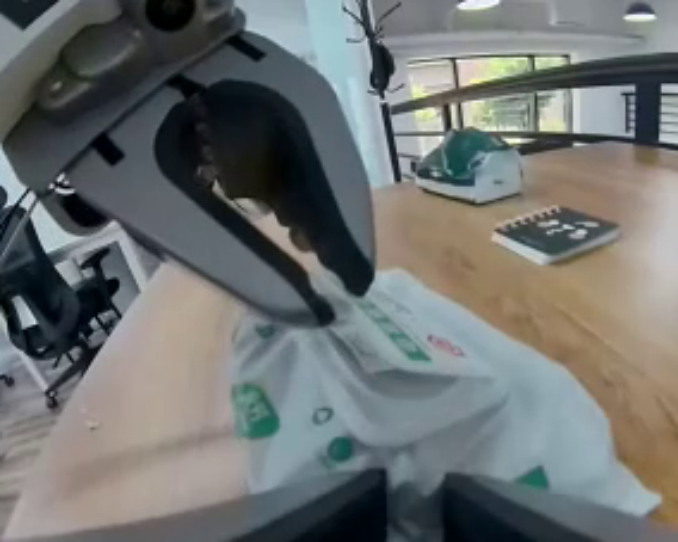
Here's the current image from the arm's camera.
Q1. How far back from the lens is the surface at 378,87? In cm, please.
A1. 204.9 centimetres, roughly.

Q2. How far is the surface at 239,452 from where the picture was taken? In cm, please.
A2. Estimated at 17.8 centimetres.

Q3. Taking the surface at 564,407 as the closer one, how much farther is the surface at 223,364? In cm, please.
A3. Roughly 15.0 centimetres farther from the camera.

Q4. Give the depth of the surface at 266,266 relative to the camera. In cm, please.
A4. Somewhere near 11.0 centimetres.

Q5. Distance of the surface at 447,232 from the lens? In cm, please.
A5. It's about 38.3 centimetres away.

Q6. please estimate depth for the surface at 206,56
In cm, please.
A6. About 13.0 centimetres.

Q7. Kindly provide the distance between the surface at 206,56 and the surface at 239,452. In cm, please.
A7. It comes to 18.2 centimetres.

